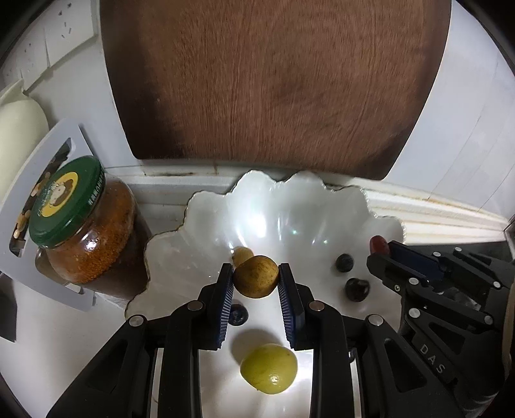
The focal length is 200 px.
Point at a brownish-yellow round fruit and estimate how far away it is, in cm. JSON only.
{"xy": [255, 280], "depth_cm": 10.5}
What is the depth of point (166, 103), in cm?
12.9
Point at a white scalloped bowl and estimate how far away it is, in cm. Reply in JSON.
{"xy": [200, 257], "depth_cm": 19.0}
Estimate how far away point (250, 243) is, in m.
0.218
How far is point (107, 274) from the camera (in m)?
0.119
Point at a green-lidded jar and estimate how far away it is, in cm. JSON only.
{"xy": [86, 221], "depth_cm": 9.6}
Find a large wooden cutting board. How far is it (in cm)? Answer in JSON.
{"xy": [274, 80], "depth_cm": 11.5}
